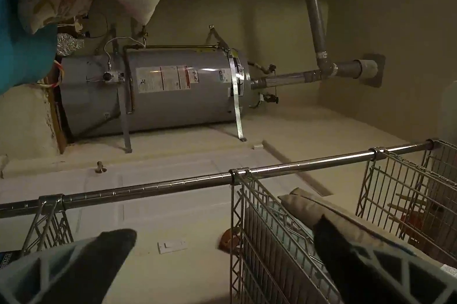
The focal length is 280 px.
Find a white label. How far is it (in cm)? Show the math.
Pixel: (154, 79)
Edges: (137, 80), (189, 77)
Apparent size = √((189 - 137)² + (80 - 77)²) = 52 px
Real size ≈ 37.9 cm
Depth = focal length · real size / apparent size = 280 · 37.9 / 52 = 204.1 cm
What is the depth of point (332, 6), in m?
2.74
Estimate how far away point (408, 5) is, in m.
1.95
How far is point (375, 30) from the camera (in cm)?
230.6
